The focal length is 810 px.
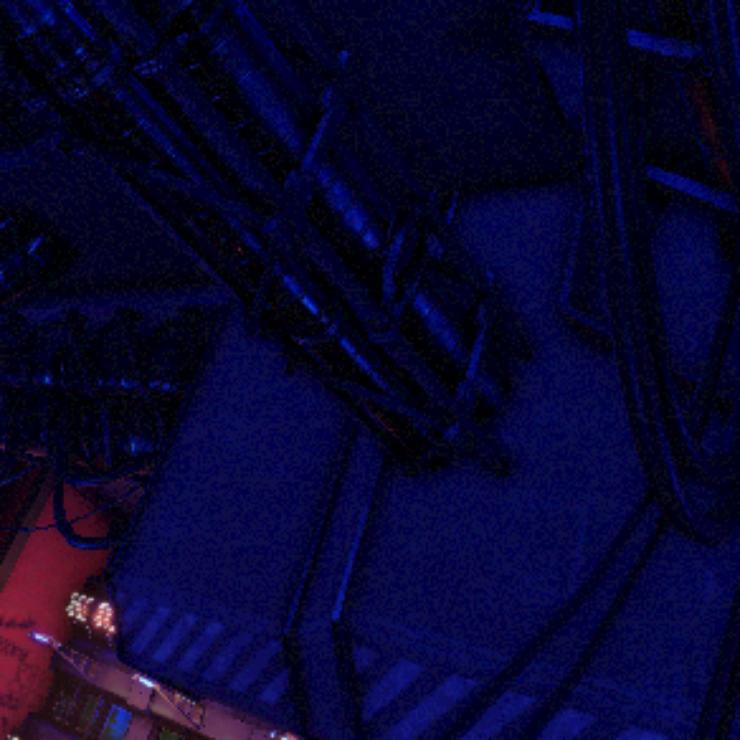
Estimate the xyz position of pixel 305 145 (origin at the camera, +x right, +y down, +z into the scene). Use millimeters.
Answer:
(-412, -1427, 4967)

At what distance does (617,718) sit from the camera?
608cm

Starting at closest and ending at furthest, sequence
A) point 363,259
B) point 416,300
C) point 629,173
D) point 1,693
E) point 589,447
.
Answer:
point 629,173
point 363,259
point 416,300
point 589,447
point 1,693

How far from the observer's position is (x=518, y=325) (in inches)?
307

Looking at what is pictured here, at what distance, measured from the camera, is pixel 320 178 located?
515 centimetres

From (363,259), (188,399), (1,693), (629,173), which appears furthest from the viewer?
(1,693)

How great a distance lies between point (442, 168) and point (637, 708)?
5.14 m

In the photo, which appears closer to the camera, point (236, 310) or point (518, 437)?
point (518, 437)

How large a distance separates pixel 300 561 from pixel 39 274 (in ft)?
21.4

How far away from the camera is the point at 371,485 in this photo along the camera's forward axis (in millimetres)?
7586

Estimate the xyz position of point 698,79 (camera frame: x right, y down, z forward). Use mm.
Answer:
(2101, -1919, 5414)

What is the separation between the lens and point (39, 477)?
2882 cm

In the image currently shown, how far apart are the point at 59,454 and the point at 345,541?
895 cm

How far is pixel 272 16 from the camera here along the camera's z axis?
24.0 feet

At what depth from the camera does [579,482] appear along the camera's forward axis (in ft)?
22.4

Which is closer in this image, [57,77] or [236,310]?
[57,77]

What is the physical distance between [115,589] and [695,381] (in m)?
7.45

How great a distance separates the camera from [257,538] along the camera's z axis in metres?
9.79

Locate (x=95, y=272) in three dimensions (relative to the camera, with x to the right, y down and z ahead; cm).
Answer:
(-482, -171, 1356)

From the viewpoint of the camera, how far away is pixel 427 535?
7.18 meters

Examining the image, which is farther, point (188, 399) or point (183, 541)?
point (188, 399)

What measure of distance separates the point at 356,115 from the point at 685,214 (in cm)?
369

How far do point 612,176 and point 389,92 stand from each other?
17.6ft
